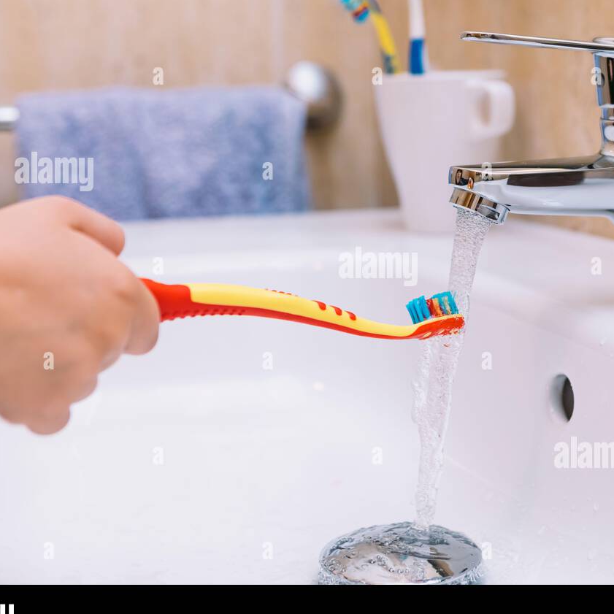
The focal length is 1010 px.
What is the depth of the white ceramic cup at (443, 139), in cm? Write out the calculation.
Endpoints: (444, 70), (444, 232)
Real size: about 14.1 cm
Apparent size = 232 - 70 = 162 px
Depth = focal length * real size / apparent size = 1010 * 14.1 / 162 = 87.9 cm
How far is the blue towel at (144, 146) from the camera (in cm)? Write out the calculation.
Endpoints: (16, 157), (305, 151)
Real size: about 30.3 cm
Apparent size = sqrt((305 - 16)^2 + (157 - 151)^2) = 289 px
Depth = focal length * real size / apparent size = 1010 * 30.3 / 289 = 105.9 cm
